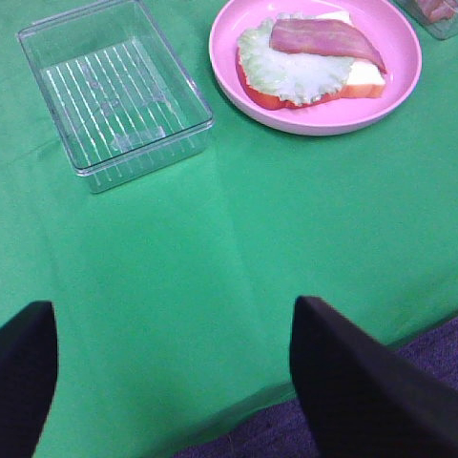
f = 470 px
What horizontal-and-vertical displacement aligns the gripper with the bacon strip at pixel (324,37), in cm? A rough figure will do. -> Right by 16 cm; up by 6 cm.
How far does the arm still need to advance before the fingertips are even with the bacon strip at pixel (324,37), in cm? A rough figure will do. -> 41 cm.
